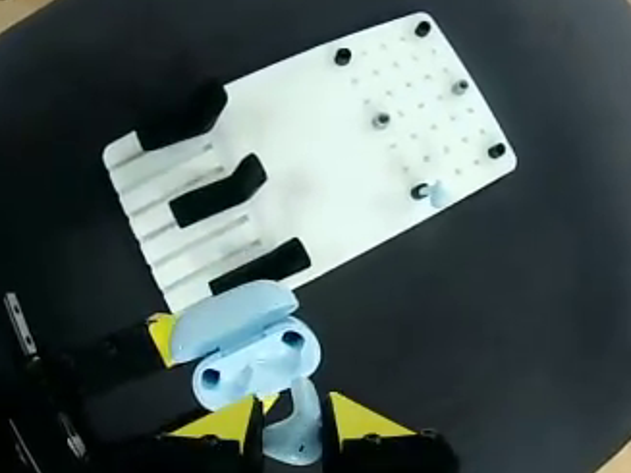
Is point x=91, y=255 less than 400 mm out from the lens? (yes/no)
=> yes
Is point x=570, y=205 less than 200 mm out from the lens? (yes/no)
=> no
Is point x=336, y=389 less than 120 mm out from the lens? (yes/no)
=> no
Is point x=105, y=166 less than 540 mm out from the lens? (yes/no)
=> yes
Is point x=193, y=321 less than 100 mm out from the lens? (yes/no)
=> no
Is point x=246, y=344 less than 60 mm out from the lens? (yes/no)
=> no
